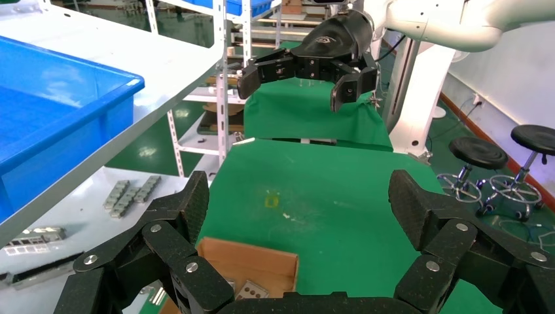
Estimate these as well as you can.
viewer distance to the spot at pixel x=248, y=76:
0.32 metres
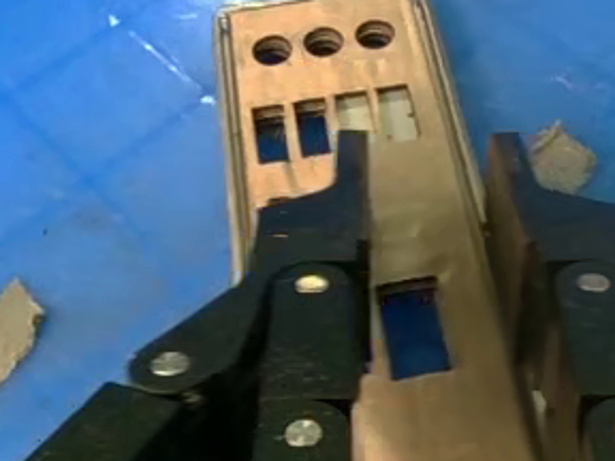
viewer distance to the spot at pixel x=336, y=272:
0.12 metres
